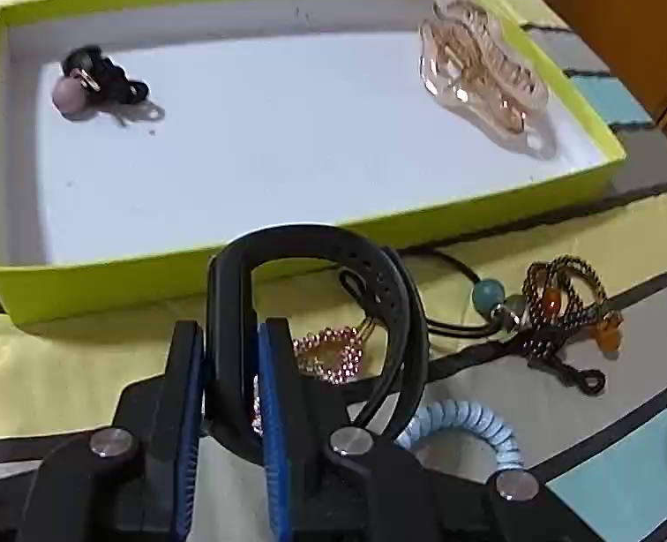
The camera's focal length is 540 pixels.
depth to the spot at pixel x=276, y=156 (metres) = 0.224
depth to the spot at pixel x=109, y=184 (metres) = 0.194
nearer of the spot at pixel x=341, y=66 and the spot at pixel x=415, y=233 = spot at pixel x=415, y=233
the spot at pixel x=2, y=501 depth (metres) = 0.063
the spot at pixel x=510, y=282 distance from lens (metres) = 0.223
